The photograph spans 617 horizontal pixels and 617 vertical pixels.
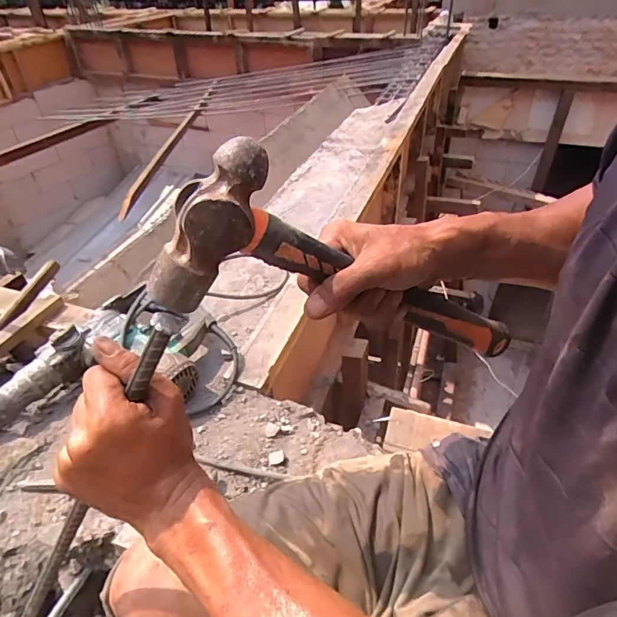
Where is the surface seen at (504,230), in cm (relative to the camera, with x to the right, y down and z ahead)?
(16.8, -6.7, 38.4)

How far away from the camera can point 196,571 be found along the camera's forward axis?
281mm

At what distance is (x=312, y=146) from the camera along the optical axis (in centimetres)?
206.7

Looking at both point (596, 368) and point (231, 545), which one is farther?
point (231, 545)

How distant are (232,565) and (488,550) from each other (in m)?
0.205

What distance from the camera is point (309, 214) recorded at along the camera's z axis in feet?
3.719

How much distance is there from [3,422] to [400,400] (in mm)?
869

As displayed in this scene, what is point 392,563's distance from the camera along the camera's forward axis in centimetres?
40.5

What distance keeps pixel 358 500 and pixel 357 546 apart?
42 mm

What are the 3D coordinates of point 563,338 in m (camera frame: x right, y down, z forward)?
(0.164, 0.020, 0.288)

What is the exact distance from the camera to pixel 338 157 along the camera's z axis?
1.450 m

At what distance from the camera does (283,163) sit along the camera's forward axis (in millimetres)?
1793

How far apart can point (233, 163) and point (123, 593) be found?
38.9 centimetres

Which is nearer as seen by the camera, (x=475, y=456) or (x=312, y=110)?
(x=475, y=456)

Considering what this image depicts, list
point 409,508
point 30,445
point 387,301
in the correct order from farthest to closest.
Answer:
point 30,445
point 409,508
point 387,301

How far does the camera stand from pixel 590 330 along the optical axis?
0.245 meters

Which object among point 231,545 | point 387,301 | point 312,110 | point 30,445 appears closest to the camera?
point 231,545

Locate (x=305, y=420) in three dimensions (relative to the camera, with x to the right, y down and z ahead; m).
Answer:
(-0.005, 0.172, 0.683)

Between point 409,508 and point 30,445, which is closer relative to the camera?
point 409,508

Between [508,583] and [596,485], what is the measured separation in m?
0.129

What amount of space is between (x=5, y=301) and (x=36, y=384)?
34.9cm

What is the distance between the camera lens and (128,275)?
1147 millimetres

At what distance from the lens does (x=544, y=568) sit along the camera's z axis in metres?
0.290
